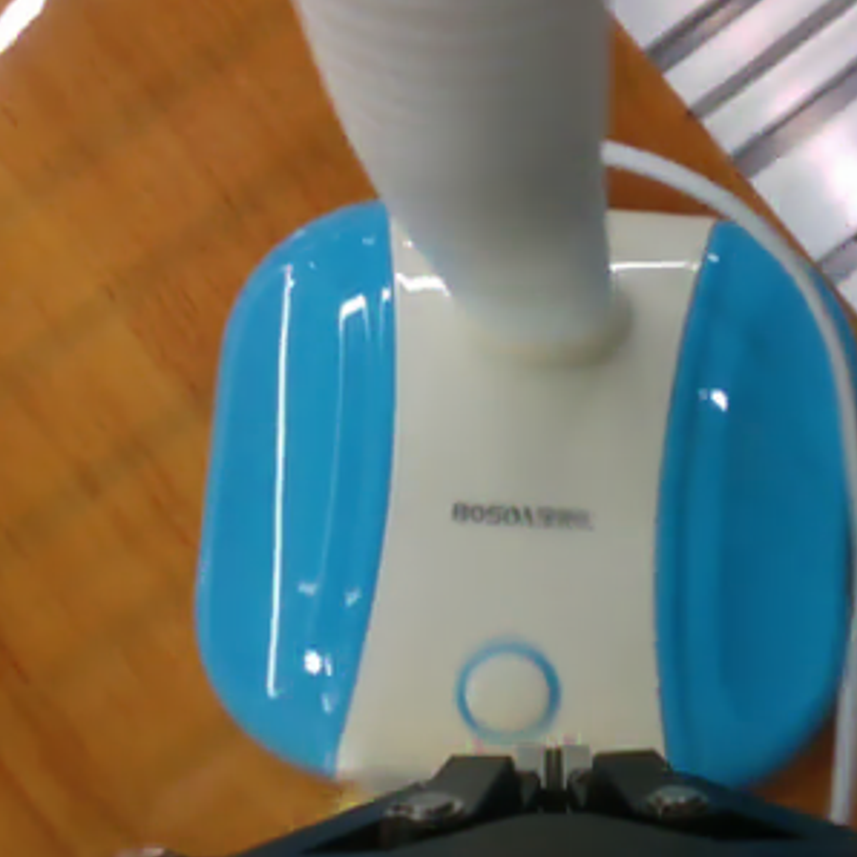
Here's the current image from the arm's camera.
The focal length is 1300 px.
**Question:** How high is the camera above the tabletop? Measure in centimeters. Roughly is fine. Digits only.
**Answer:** 36

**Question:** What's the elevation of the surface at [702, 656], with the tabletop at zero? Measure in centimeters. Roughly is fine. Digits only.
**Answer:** 3

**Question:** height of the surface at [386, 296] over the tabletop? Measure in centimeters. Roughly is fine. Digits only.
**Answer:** 3

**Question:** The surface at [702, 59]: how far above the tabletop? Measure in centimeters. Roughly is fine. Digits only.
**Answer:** 0

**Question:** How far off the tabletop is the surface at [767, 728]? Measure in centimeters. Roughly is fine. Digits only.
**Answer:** 2

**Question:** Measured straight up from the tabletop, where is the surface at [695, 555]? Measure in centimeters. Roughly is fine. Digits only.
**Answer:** 3

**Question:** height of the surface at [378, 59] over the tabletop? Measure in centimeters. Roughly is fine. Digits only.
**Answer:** 21

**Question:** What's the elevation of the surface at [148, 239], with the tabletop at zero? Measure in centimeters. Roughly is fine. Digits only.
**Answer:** 0

